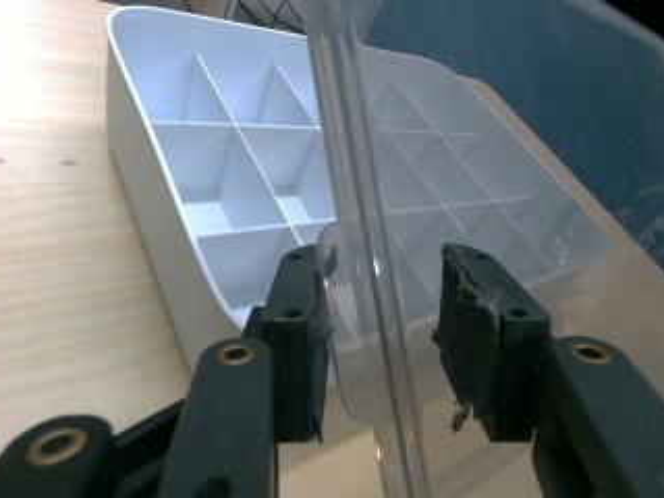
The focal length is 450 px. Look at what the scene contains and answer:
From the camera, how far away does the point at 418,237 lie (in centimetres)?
15.8

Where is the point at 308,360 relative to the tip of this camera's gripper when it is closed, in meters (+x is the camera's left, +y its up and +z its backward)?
(0.018, -0.011, 0.038)

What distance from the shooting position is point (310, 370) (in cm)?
7.5

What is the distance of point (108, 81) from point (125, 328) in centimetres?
14.0

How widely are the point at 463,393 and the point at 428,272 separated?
6.9 cm

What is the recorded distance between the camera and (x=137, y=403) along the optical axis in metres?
0.204

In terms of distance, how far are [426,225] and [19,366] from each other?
0.179 m

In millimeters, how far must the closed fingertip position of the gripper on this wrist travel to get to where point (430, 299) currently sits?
38

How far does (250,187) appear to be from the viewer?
0.871 ft

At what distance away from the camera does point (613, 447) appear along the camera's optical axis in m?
0.050

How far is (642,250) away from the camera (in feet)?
0.838

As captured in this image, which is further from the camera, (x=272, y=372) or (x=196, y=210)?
(x=196, y=210)

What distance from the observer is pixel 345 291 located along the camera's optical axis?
10.3 centimetres

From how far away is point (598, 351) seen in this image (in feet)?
0.222

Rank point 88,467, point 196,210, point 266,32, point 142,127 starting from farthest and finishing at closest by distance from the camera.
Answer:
point 266,32 → point 196,210 → point 142,127 → point 88,467

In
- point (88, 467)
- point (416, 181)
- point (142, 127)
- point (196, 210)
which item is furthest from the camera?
point (196, 210)

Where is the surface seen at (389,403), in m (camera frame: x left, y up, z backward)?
(-0.012, -0.031, -0.091)

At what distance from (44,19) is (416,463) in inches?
15.95

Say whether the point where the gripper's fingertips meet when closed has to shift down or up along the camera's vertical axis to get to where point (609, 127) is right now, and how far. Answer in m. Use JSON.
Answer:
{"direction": "up", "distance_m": 0.072}

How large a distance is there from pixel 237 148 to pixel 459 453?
0.211 meters

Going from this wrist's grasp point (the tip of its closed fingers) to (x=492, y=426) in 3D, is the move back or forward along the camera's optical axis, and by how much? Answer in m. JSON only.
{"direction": "back", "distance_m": 0.036}

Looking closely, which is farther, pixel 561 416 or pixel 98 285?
pixel 98 285

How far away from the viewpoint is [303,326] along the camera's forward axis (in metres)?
0.074

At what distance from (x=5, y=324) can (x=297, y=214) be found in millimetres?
182

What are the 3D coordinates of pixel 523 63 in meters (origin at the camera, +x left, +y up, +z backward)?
(-0.087, 0.084, -0.200)

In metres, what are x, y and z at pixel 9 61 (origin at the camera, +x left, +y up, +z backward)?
(0.212, 0.123, -0.302)

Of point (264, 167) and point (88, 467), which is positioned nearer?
point (88, 467)
